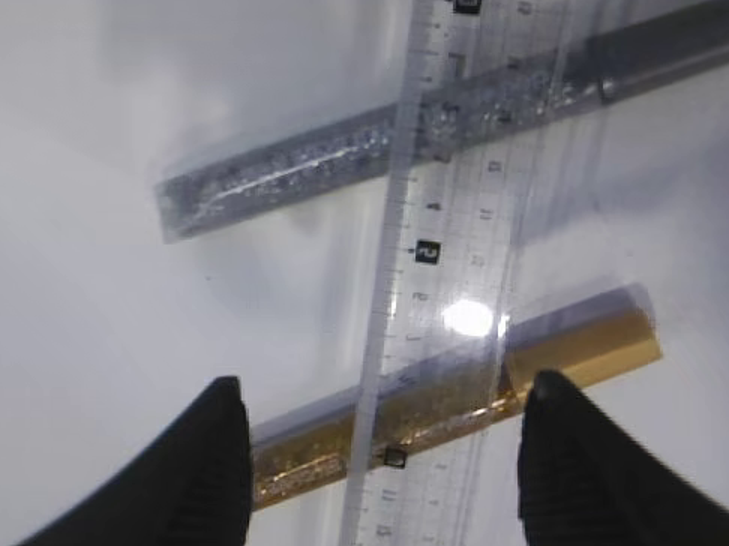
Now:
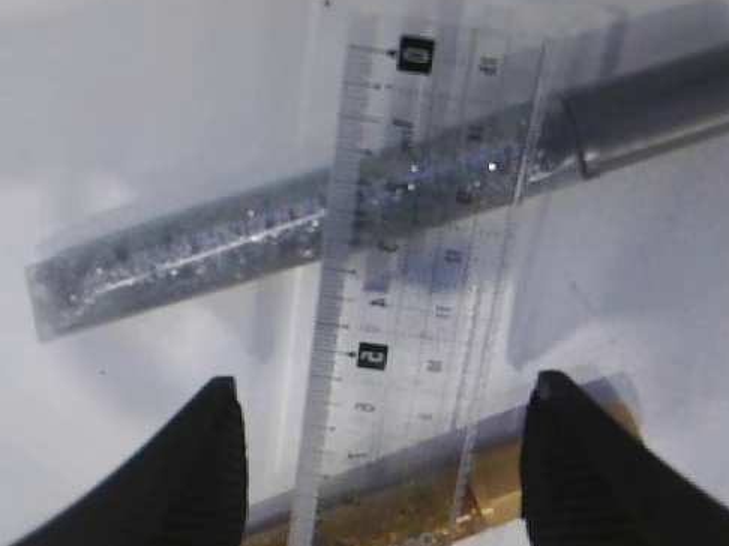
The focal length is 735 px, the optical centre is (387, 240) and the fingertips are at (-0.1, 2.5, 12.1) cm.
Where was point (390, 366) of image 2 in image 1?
[442, 261]
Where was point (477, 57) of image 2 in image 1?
[516, 1]
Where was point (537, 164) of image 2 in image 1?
[564, 91]
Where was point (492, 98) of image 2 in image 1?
[528, 34]
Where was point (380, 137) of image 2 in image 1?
[438, 67]
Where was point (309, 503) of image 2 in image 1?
[373, 381]
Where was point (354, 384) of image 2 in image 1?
[413, 276]
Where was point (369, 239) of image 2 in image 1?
[427, 152]
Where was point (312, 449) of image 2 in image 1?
[377, 332]
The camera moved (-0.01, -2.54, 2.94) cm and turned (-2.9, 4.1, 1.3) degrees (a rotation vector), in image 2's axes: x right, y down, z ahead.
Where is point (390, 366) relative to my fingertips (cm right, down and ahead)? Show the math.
In image 1: (442, 261)
Lens distortion: small
Without the rotation = (442, 261) rotated by (2.9, -4.1, -1.3) degrees = (389, 223)
Parallax in y = 223 - 366 = -143 px
Pixels from centre = 223 - 240 = -17 px
Depth = (focal length × move down - pixels from centre × move ahead) / parallax = (735 × (-2.54) - (-17) × 2.94) / (-143) = (-1866.9 - (-49.98)) / (-143) = -1816.92 / (-143) = 12.7 cm
Right of the camera = (x - centre x) × depth / focal length = (390 - 387) × 12.7 / 735 = 0.1 cm
Down from the camera = (y - centre y) × depth / focal length = (366 - 240) × 12.7 / 735 = 2.2 cm
Offset = (right, down, depth) - fingertips = (0.1, 2.2, 12.7) - (-0.1, 2.5, 12.1) = (0.2, -0.3, 0.6) cm
Between the fingers? maybe
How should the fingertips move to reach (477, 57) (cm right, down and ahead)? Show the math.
In image 1: (516, 1)
Lens distortion: small
Without the rotation = (516, 1) rotated by (2.9, -4.1, -1.3) degrees = (458, -41)
Parallax in y = -41 - 57 = -98 px
Pixels from centre = -41 - 240 = -281 px
Depth = (focal length × move down - pixels from centre × move ahead) / parallax = (735 × (-2.54) - (-281) × 2.94) / (-98) = (-1866.9 - (-826.14)) / (-98) = -1040.76 / (-98) = 10.6 cm
Right of the camera = (x - centre x) × depth / focal length = (477 - 387) × 10.6 / 735 = 1.3 cm
Down from the camera = (y - centre y) × depth / focal length = (57 - 240) × 10.6 / 735 = -2.6 cm
Offset = (right, down, depth) - fingertips = (1.3, -2.6, 10.6) - (-0.1, 2.5, 12.1) = (1.4, -5.1, -1.5) cm
Between the fingers? no
